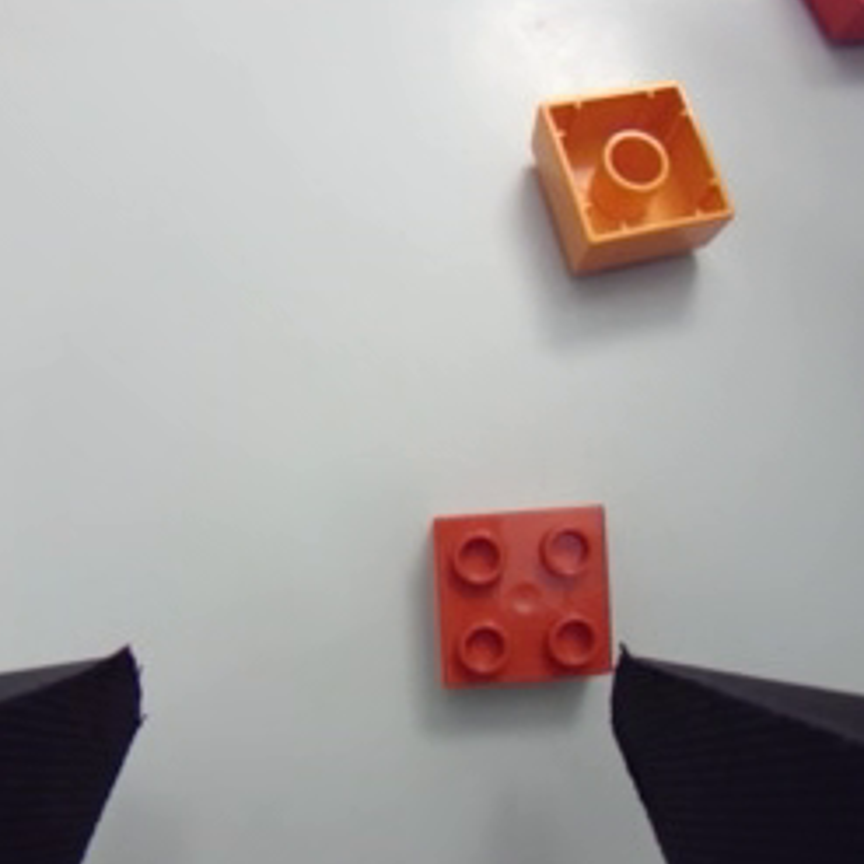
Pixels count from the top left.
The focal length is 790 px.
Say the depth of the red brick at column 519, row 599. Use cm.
14.2 centimetres
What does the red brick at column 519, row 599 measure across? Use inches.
1.3 inches
